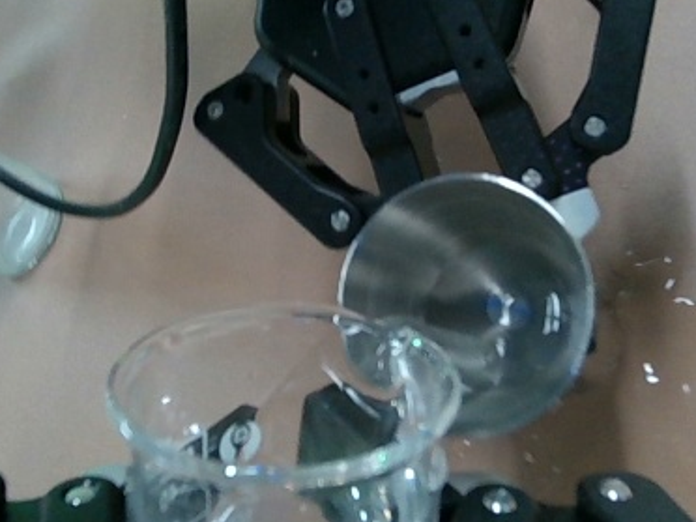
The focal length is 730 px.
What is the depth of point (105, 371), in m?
0.386
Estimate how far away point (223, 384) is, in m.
0.150
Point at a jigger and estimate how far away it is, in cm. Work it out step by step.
Pixel: (468, 281)
Endpoints: (394, 196), (563, 391)
Size in the image = sqrt((563 - 394)**2 + (391 - 196)**2) = 258 px
Real size ~ 4.9 cm
Depth = focal length * real size / size in the image = 730 * 4.9 / 258 = 13.9 cm
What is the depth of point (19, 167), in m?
0.464
